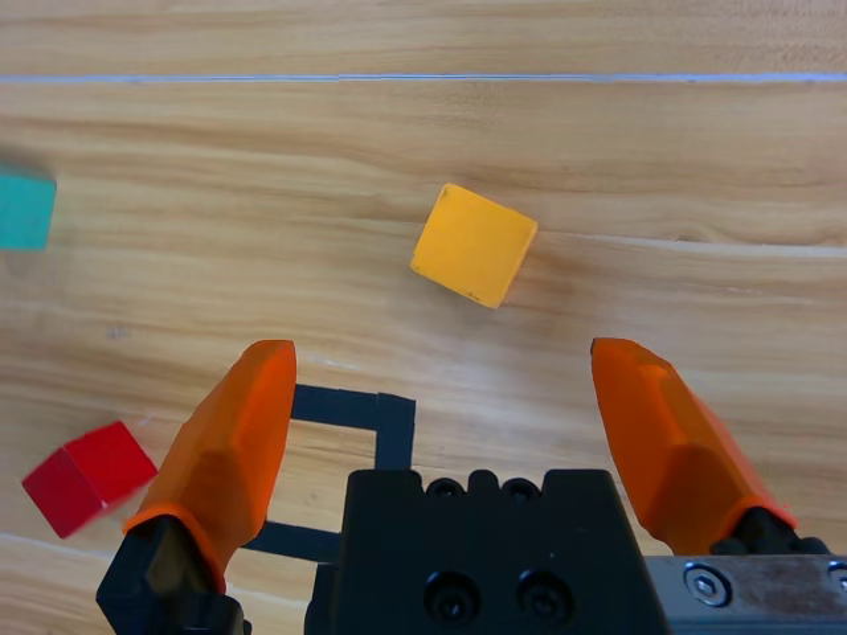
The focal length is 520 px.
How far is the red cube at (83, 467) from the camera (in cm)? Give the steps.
Actual span ≈ 4.2 cm
Edge pixels: (67, 443), (111, 509)
Apparent span = √((111 - 67)² + (509 - 443)²) = 79 px
Distance = focal length × actual span / apparent span = 520 × 4.2 / 79 = 27.6 cm
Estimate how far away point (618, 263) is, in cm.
23.1
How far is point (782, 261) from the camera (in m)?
0.22
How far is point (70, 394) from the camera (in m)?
0.31
